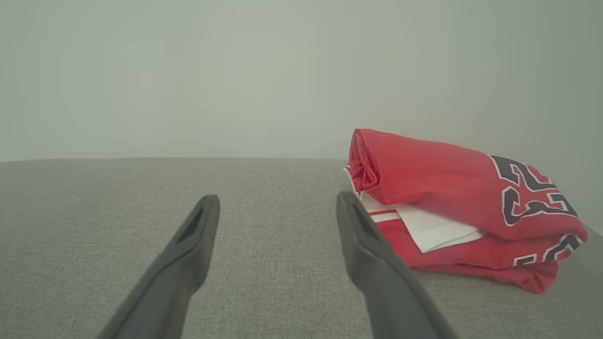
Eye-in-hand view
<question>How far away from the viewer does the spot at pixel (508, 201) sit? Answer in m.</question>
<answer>0.302 meters</answer>
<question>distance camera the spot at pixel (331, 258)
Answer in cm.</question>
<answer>30.2 centimeters</answer>
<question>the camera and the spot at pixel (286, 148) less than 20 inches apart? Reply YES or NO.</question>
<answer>NO</answer>
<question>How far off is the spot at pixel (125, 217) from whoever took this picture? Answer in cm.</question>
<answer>36.4 centimeters</answer>
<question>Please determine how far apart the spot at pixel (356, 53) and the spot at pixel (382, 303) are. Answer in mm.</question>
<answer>615 millimeters</answer>
